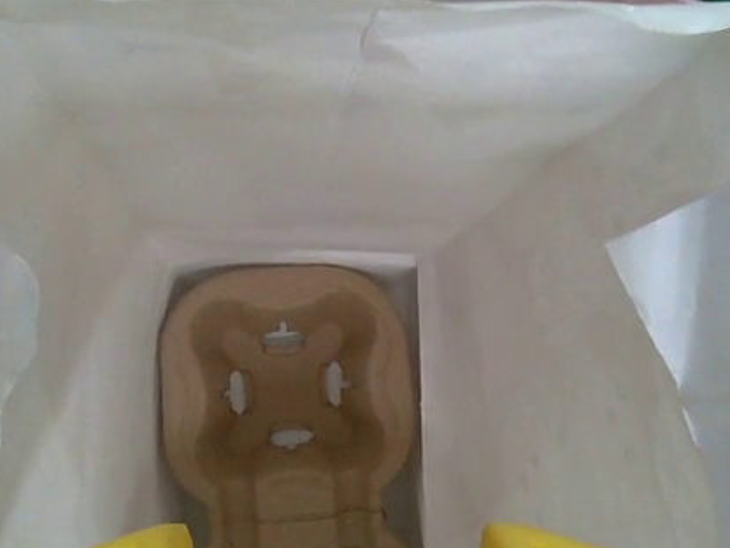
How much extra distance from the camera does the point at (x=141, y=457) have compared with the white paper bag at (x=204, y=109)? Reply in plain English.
By about 5.1 inches.

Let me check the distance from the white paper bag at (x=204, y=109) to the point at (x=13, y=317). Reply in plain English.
About 2.1 inches, straight-line.

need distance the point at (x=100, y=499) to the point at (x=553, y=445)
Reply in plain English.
Roughly 5.3 inches.

